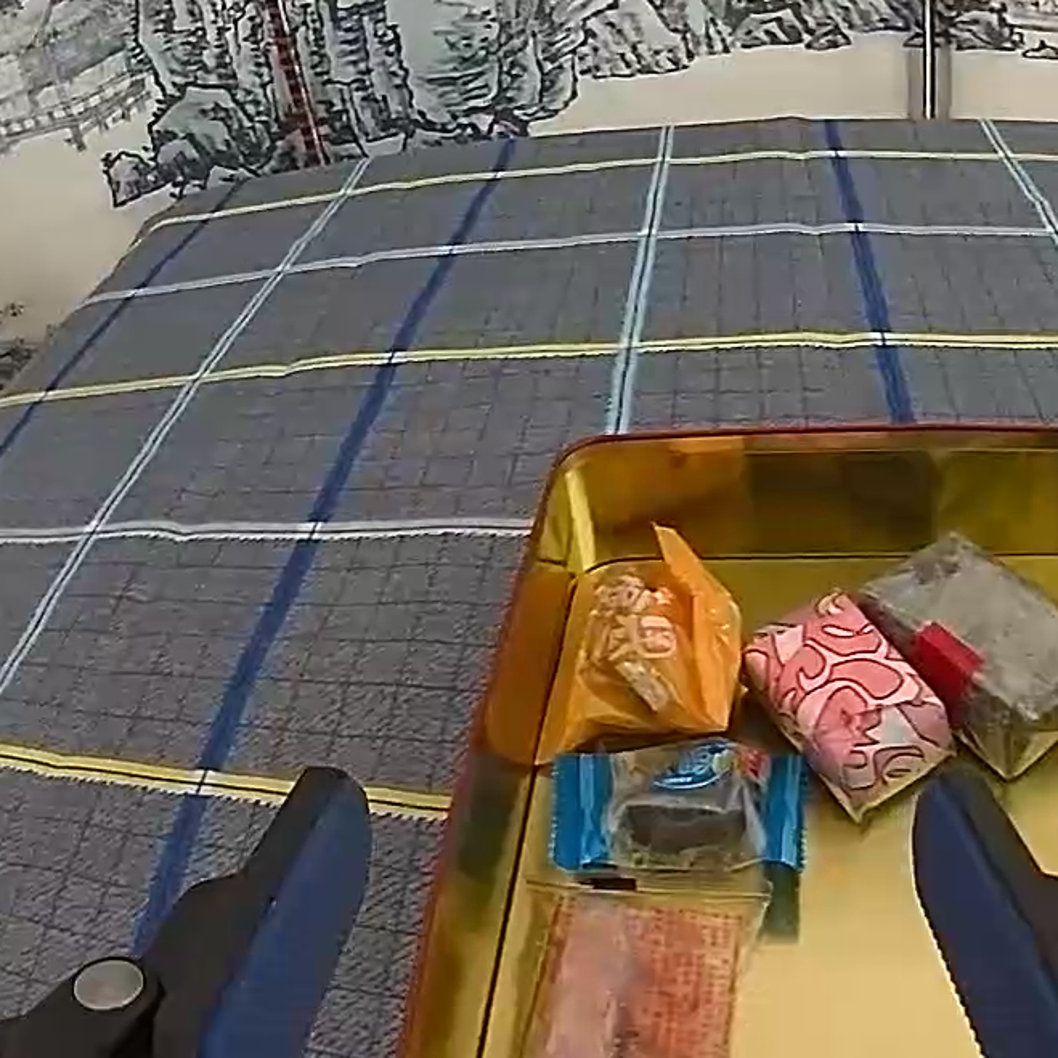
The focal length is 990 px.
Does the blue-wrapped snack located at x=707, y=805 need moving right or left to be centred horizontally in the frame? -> left
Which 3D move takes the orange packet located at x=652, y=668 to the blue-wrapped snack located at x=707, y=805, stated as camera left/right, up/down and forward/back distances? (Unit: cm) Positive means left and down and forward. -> [-1.2, +2.7, -2.3]
